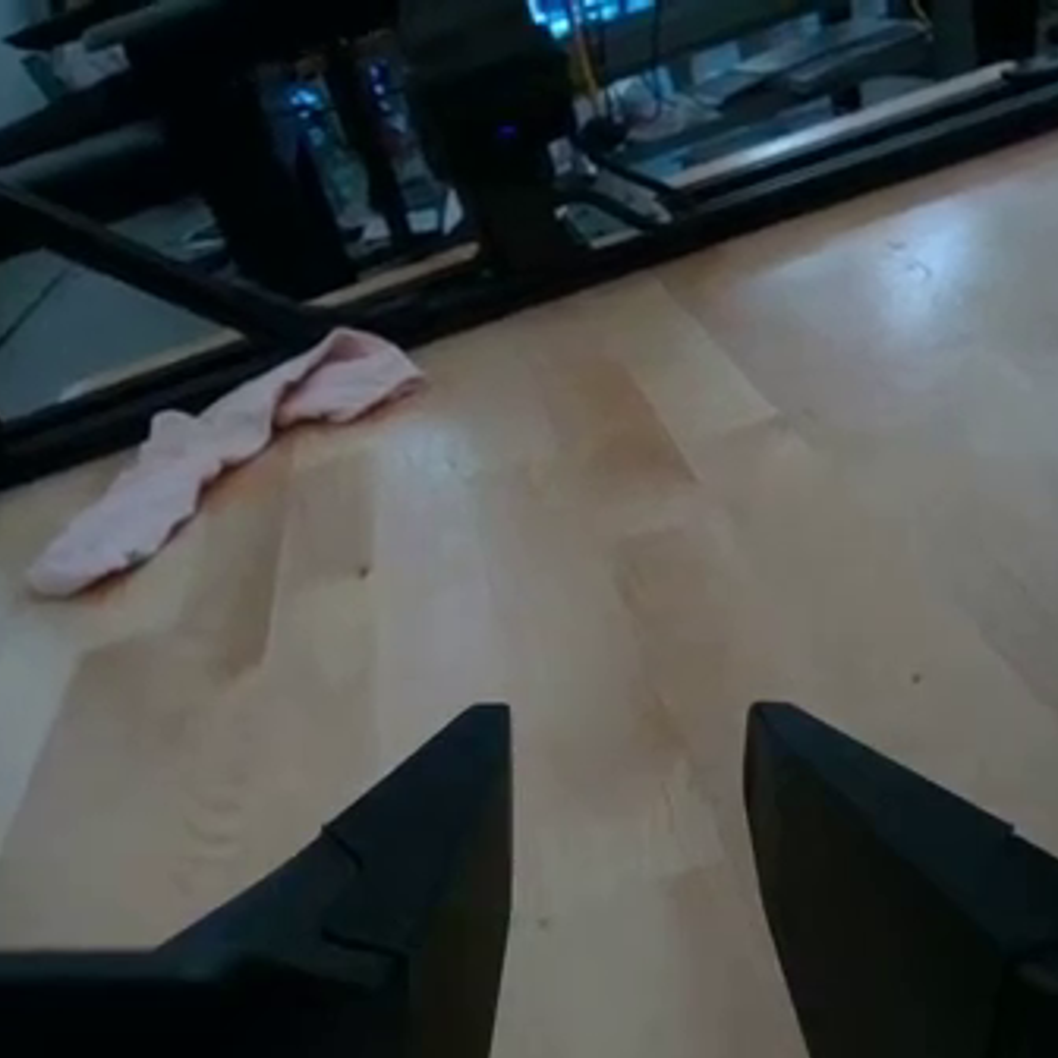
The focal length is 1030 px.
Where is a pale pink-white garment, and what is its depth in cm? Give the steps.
Location: (322, 388)
Opposite edges: (31, 564), (381, 340)
Size in the image = sqrt((381 - 31)**2 + (564 - 340)**2) = 416 px
Physical size ~ 21.5 cm
Distance = focal length * physical size / size in the image = 1030 * 21.5 / 416 = 53.2 cm
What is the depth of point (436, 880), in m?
0.067
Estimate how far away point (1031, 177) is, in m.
0.553
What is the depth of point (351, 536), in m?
0.431
